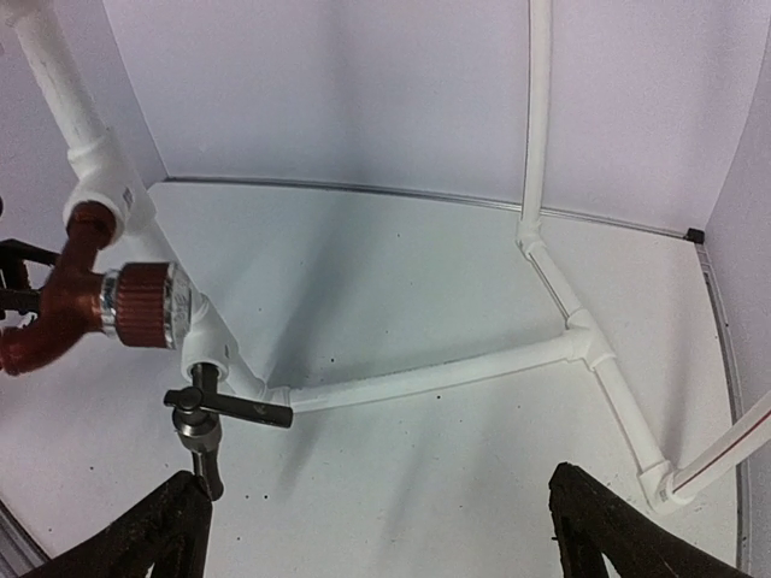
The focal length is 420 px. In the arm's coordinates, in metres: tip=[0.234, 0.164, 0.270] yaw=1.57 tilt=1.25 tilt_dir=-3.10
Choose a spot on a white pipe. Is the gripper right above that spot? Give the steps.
White pipe: at (451, 373)
Going straight down, the gripper lands: below the picture
Error right in the picture ≈ 0.044 m
Error up in the picture ≈ 0.209 m
Picture right, in the arm's axes = (cos(yaw), sin(yaw)) = (cos(1.57), sin(1.57)) = (0.001, 1.000)
Picture up, in the arm's axes = (-sin(yaw), cos(yaw)) = (-1.000, 0.001)
Move = error right · picture right + error up · picture up = 0.044 · (0.001, 1.000) + 0.209 · (-1.000, 0.001) = (-0.209, 0.044) m
Target = tip + move = (0.234, 0.164) + (-0.209, 0.044) = (0.025, 0.208) m
Length of the move = √((-0.209)² + 0.044²) = 0.214 m
Lined up (within 0.02 m)? 0.214 ≥ 0.02, so no
